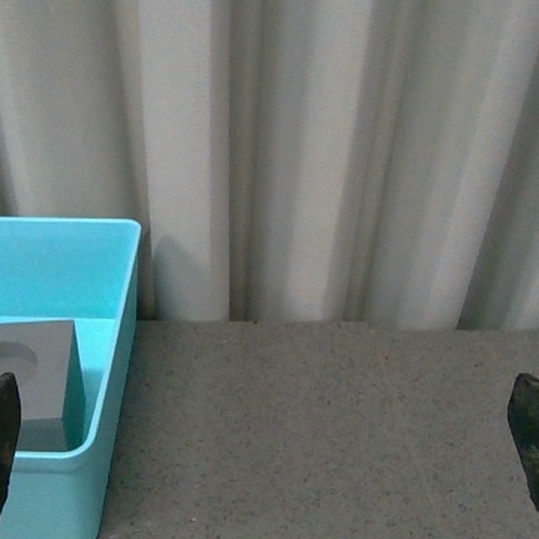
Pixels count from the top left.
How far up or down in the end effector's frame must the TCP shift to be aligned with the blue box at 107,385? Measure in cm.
down by 16.8 centimetres
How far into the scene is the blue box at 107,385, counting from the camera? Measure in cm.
34.4 centimetres
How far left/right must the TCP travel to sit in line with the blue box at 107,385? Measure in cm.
left by 6.5 centimetres
